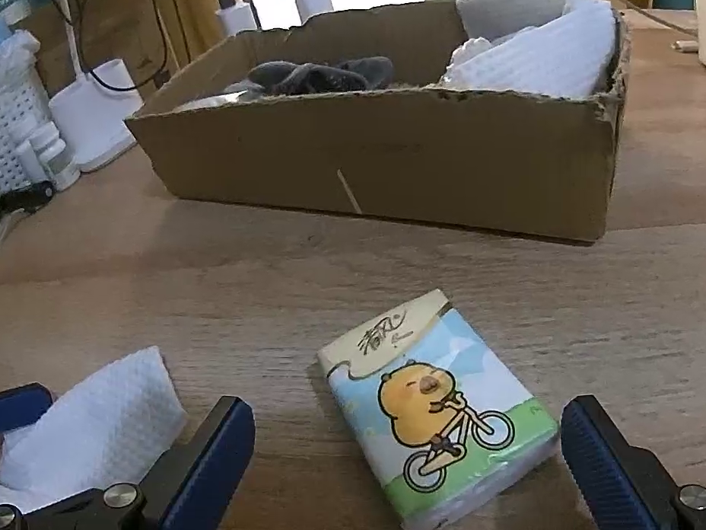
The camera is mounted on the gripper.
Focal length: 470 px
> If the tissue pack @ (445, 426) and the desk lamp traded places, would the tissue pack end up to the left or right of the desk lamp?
left
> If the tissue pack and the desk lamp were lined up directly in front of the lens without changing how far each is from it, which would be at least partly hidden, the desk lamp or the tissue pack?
the desk lamp
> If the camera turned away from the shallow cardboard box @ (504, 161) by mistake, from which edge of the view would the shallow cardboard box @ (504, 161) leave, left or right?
right
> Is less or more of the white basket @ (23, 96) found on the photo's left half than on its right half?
more
